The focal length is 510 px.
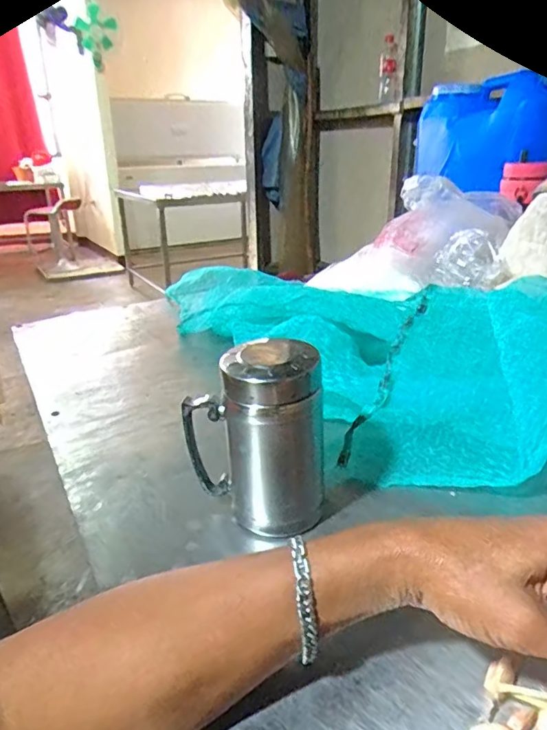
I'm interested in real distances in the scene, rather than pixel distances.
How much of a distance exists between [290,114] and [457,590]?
186.8 centimetres

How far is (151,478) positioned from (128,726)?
24.4cm

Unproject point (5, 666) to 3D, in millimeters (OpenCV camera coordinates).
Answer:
(-135, 152, 257)

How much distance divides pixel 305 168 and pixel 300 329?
5.051ft

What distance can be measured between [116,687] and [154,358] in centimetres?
54.0

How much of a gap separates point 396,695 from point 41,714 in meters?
0.186

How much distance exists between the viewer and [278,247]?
2061 mm

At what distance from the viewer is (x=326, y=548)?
0.927 feet

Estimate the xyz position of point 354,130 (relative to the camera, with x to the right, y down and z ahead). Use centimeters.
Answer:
(27.2, -78.3, 170.3)

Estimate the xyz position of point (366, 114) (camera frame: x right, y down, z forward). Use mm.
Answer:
(301, -811, 1654)

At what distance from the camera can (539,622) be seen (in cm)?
24.4

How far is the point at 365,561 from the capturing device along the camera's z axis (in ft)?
0.894

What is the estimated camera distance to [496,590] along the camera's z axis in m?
0.251

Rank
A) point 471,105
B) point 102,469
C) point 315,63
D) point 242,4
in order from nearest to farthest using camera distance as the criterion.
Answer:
point 102,469 → point 471,105 → point 242,4 → point 315,63

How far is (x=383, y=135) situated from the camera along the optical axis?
1582 millimetres

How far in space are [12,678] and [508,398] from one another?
17.56 inches

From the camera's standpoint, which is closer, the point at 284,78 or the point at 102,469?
the point at 102,469

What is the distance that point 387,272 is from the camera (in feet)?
2.624

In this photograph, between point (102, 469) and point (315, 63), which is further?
point (315, 63)

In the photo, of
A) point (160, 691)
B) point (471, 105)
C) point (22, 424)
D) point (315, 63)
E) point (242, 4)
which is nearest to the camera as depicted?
point (160, 691)

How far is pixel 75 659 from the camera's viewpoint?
25.4 centimetres

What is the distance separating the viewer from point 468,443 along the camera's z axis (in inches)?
18.75

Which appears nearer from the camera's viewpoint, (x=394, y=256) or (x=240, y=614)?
(x=240, y=614)
